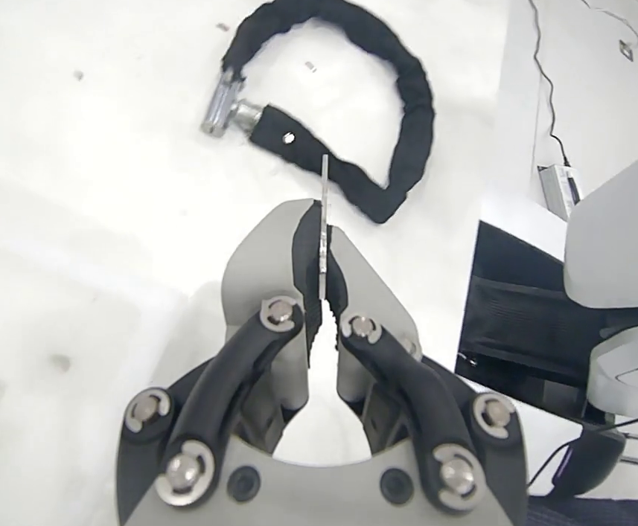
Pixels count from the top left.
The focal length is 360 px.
pixel (x=610, y=202) distance from lens	14.5 inches
pixel (x=135, y=90) distance from lens	9.7 inches
pixel (x=598, y=85) distance from lens	65.7 inches
pixel (x=225, y=126) distance from lens	10.1 inches
pixel (x=576, y=64) distance from lens	64.5 inches
pixel (x=377, y=86) distance from lens	13.1 inches
pixel (x=234, y=13) depth estimate	11.5 inches
